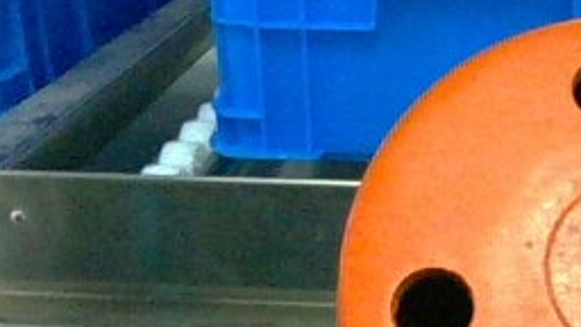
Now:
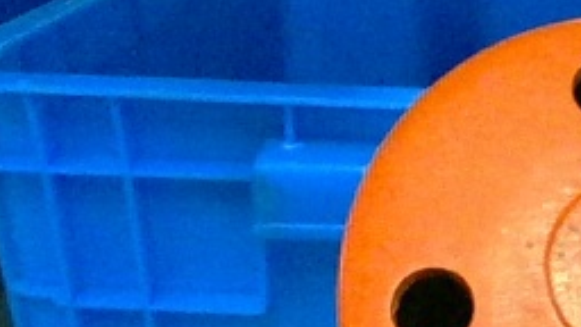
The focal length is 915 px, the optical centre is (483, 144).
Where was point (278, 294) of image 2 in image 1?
[383, 18]
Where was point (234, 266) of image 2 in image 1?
out of view
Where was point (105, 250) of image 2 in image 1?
out of view
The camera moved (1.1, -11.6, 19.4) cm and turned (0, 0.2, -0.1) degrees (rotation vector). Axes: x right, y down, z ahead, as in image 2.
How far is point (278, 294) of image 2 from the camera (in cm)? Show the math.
Same point in image 1: (383, 18)
Lens distortion: small
Without the rotation = (383, 18) rotated by (0, -0.2, 0.1) degrees = (380, 18)
Disparity in y = 18 − 294 = -276 px
Pixels from centre = 18 − 144 = -126 px
Depth = (focal length × move down − pixels from centre × move ahead) ÷ disparity = (915 × (-11.6) − (-126) × 19.4) ÷ (-276) = (-10614 − (-2444.4)) ÷ (-276) = -8169.6 ÷ (-276) = 29.6 cm
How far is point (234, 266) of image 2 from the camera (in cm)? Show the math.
Same point in image 1: out of view, so can't triangulate
Depth by eye ≈ 29.0 cm
